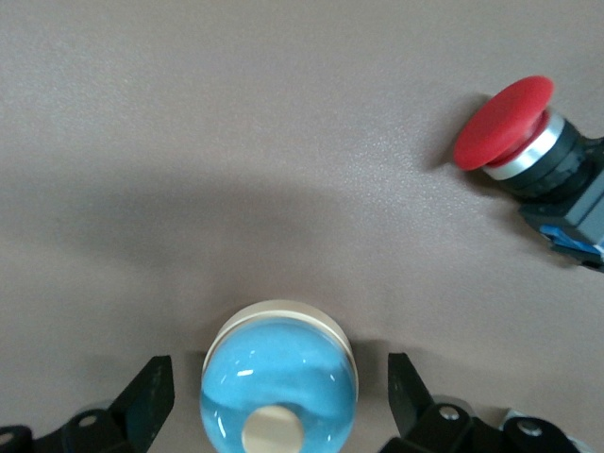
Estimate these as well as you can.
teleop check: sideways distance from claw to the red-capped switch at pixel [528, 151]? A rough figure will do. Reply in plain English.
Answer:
The left/right displacement of the red-capped switch at pixel [528, 151] relative to the tool tip is 0.08 metres to the right.
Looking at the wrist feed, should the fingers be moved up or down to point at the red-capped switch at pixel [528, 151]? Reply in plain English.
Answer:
For the jaws to point directly at the red-capped switch at pixel [528, 151], the camera frame direction is up.
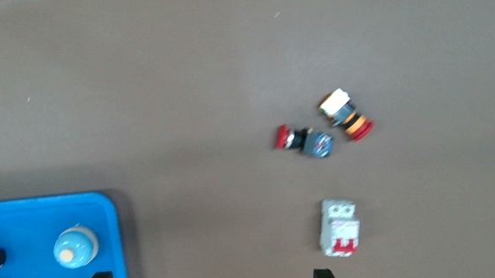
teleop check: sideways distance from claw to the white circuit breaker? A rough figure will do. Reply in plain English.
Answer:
The left/right displacement of the white circuit breaker relative to the tool tip is 0.16 metres to the right.
